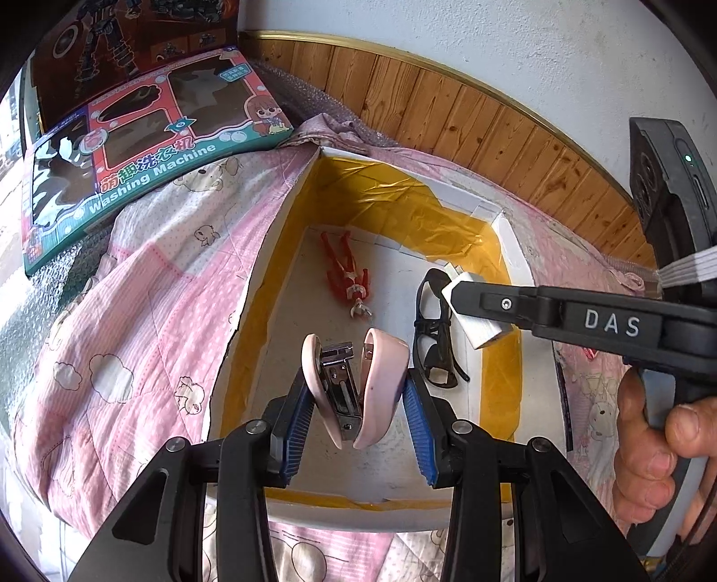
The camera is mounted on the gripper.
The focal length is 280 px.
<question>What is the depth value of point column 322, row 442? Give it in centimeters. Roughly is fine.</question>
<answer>22</answer>
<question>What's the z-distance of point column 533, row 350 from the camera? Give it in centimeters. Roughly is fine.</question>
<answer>20</answer>
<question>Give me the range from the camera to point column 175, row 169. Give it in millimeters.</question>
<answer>282</answer>
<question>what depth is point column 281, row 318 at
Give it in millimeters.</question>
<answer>271</answer>
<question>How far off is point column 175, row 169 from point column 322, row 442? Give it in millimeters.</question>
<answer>381</answer>
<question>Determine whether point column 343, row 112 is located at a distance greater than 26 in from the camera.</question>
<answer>no</answer>
